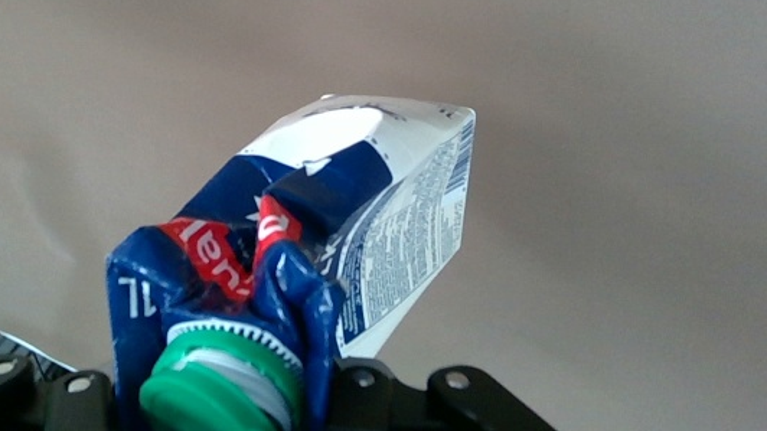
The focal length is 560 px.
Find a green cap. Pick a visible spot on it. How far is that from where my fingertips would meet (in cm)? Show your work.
Where the fingertips would meet: at (272, 336), depth: about 16.4 cm
Green cap: at (205, 420), depth: about 9.5 cm
Forward = object depth - fingertip depth = 9.5 - 16.4 = -6.9 cm
Right of the fingertips: about -0.7 cm
Down from the fingertips: about -1.0 cm
Straight-line distance = sqrt(forward^2 + right^2 + down^2) = sqrt((-6.9)^2 + (-0.7)^2 + (-1.0)^2) = 7.0 cm
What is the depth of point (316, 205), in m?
0.141
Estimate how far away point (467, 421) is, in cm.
9.8
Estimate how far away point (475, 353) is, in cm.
59.6
